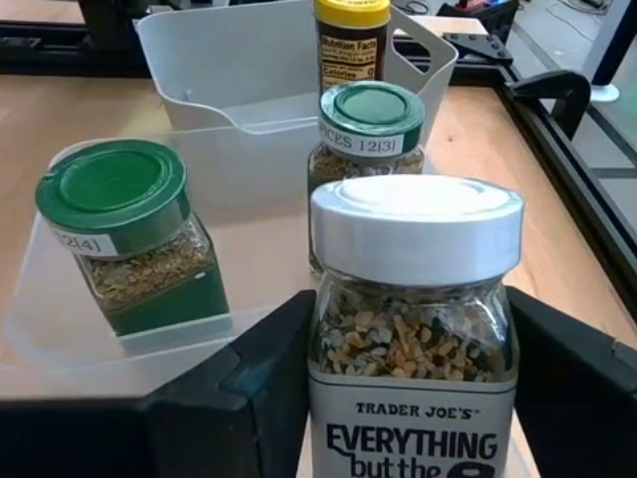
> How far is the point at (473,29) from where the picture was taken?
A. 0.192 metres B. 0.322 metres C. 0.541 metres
C
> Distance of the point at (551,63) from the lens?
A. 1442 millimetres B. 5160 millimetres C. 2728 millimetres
C
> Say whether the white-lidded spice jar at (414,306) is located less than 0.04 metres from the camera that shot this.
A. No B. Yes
A
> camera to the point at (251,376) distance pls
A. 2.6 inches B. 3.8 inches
A
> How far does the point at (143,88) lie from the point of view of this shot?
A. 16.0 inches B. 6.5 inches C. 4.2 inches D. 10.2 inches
A
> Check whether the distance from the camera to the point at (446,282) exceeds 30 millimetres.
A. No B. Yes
B
